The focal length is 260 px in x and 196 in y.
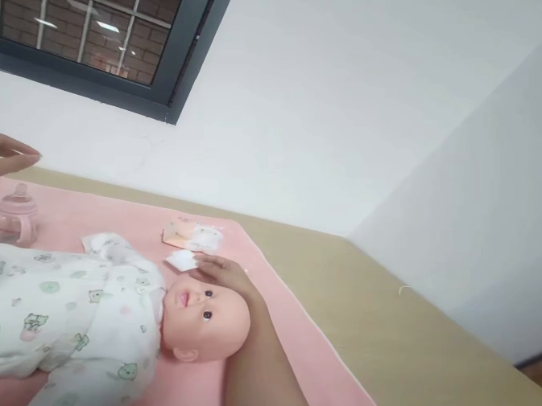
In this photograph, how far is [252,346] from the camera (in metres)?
0.316

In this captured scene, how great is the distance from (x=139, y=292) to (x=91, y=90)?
68.6cm

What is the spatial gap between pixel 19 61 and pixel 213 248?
74.9cm

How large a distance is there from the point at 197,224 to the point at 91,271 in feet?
1.057

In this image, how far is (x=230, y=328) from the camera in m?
0.282

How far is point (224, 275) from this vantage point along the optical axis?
41.4cm

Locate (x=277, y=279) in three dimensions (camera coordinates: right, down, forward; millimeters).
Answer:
(11, 217, 576)

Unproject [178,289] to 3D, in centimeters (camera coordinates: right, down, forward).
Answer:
(-10.3, 13.2, 28.1)

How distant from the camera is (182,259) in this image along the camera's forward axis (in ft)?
1.486

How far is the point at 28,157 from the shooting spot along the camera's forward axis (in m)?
0.222

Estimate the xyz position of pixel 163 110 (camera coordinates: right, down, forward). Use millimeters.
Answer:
(-287, -337, 672)

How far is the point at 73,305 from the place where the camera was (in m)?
0.212

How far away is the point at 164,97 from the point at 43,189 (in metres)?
0.445

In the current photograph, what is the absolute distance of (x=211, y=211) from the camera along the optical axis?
86.4cm

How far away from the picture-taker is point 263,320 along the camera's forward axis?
357 mm

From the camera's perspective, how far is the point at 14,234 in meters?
0.308
